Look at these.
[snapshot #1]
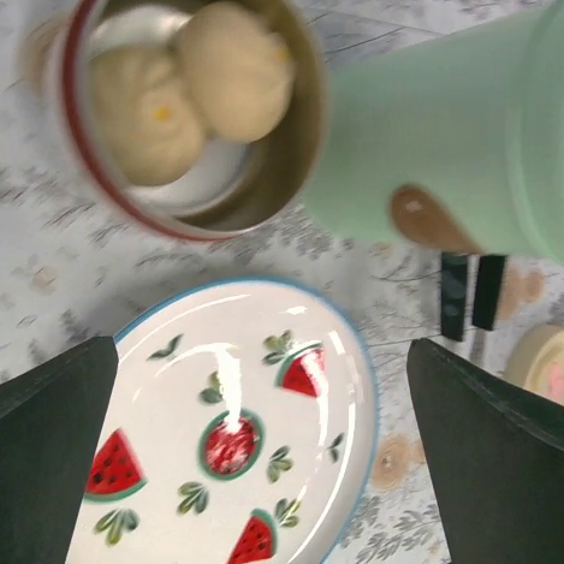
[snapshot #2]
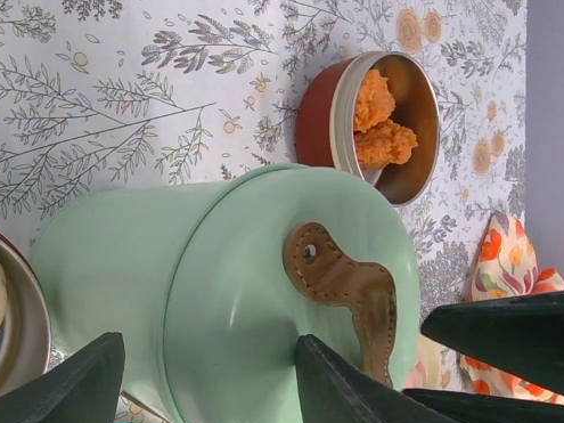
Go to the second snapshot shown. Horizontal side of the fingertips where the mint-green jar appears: left
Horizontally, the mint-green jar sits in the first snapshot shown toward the right.
